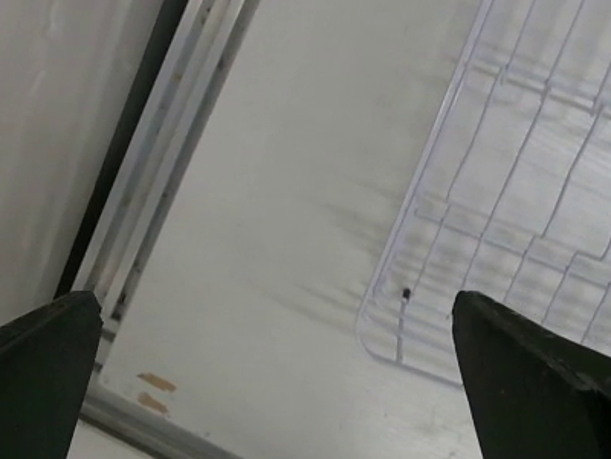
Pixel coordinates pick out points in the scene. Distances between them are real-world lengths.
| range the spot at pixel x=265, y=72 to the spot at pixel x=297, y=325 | 18.8 centimetres |
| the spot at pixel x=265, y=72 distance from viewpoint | 43.5 centimetres |
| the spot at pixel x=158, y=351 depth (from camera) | 46.6 centimetres |
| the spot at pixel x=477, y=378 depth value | 13.1 centimetres |
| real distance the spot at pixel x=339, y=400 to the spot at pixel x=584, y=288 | 19.7 centimetres |
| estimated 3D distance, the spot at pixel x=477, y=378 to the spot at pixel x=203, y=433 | 38.2 centimetres |
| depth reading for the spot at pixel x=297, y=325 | 45.3 centimetres |
